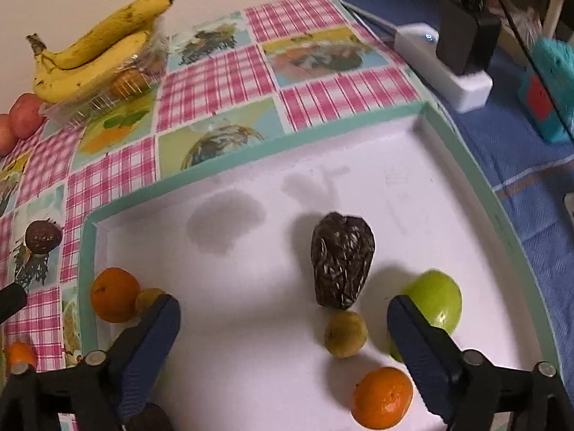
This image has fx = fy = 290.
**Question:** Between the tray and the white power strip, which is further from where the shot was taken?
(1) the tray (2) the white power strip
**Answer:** 2

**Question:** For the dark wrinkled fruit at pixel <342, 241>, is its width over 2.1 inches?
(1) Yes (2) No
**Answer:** 2

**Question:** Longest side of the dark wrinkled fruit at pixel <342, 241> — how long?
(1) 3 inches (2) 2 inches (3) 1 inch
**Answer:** 2

